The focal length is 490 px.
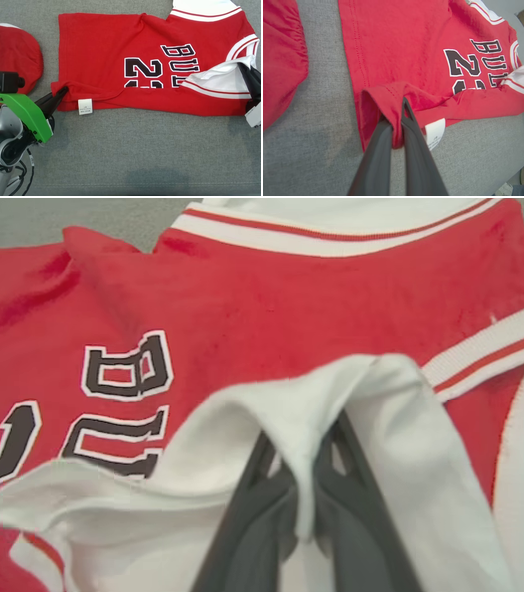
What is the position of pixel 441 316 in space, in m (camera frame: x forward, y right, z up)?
(0.169, 0.064, 0.028)

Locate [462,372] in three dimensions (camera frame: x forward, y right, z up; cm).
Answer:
(15.4, 6.5, 0.7)

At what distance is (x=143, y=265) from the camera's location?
224mm

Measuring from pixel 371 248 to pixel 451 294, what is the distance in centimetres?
4.5

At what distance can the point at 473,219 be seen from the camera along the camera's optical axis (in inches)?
7.36

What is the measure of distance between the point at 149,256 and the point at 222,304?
2.01 inches

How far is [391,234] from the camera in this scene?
203mm

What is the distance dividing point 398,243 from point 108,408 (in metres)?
0.137

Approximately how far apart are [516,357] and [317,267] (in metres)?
0.090

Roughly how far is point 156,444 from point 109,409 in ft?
0.115

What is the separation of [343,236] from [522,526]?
0.137 m

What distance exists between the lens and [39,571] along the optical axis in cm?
16.2

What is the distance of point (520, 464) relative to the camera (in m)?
0.139

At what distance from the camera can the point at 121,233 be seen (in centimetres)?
28.5

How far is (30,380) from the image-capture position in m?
0.230

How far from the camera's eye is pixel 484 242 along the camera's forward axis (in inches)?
6.94

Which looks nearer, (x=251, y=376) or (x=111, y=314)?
(x=251, y=376)

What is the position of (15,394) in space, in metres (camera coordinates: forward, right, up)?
(0.227, -0.111, 0.000)

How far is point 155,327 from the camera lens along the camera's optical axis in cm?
20.0
